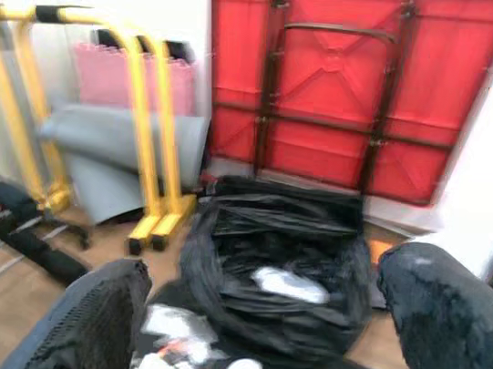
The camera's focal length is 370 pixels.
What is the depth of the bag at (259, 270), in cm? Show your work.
Real size ≈ 49.0 cm
Opposite edges: (181, 257), (367, 288)
Apparent size = sqrt((367 - 181)^2 + (288 - 257)^2) = 189 px
Depth = focal length * real size / apparent size = 370 * 49.0 / 189 = 95.9 cm
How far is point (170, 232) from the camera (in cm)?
140.0
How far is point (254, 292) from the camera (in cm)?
94.9
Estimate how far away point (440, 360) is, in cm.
7.5
